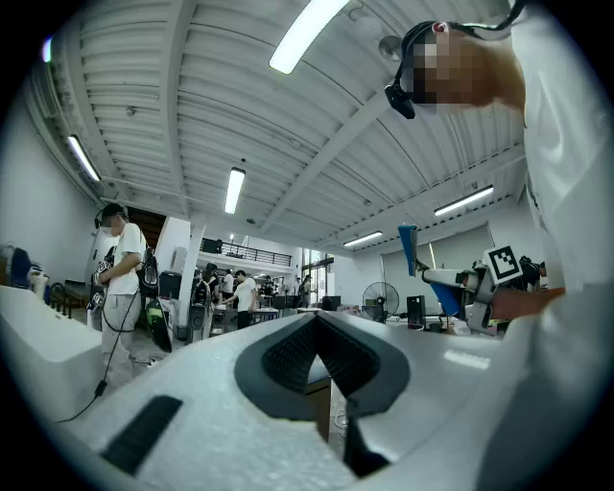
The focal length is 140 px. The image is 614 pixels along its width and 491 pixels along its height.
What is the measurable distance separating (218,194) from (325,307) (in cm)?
479.3

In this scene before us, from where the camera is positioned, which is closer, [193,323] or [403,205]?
[193,323]

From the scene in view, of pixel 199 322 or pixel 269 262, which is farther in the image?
pixel 269 262

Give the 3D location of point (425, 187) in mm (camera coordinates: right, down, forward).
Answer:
(2088, -1026, 2098)

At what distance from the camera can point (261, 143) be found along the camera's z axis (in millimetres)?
1589

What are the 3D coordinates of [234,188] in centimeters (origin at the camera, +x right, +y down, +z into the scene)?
(-110.4, -82.8, 192.6)

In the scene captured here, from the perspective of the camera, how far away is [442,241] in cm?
332.5

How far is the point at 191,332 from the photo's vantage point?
6.728 ft

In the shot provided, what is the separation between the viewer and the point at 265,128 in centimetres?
139.5

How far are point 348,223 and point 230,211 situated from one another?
2.72 meters

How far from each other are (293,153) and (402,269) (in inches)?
182.65

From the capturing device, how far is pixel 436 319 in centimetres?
288.3

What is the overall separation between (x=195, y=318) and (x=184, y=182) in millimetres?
2555

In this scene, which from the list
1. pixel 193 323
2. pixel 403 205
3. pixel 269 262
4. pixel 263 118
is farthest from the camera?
pixel 269 262

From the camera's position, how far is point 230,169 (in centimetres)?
197.0

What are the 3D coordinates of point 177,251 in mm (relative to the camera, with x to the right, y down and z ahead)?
(-4194, 237, 3695)

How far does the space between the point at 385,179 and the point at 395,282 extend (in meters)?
3.68

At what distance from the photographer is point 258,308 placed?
325.7cm

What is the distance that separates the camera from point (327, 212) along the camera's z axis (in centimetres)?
315.7

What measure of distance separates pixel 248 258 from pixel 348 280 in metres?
4.54

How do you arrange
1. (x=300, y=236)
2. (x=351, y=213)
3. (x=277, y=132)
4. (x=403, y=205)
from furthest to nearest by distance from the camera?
(x=300, y=236)
(x=351, y=213)
(x=403, y=205)
(x=277, y=132)

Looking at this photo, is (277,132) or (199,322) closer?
(277,132)

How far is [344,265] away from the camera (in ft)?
18.79
